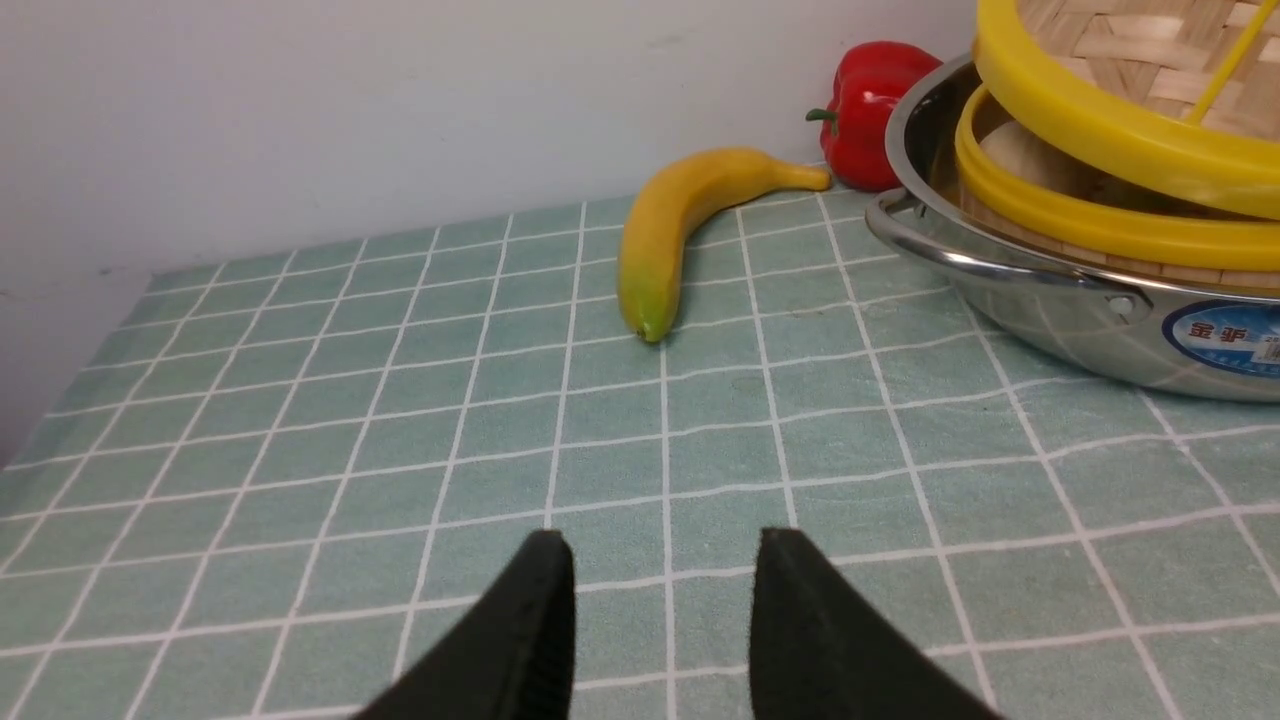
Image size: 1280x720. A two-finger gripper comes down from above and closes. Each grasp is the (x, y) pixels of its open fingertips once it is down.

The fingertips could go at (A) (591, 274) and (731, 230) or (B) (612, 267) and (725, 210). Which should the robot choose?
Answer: A

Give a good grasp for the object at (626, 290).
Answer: [[615, 224], [731, 252]]

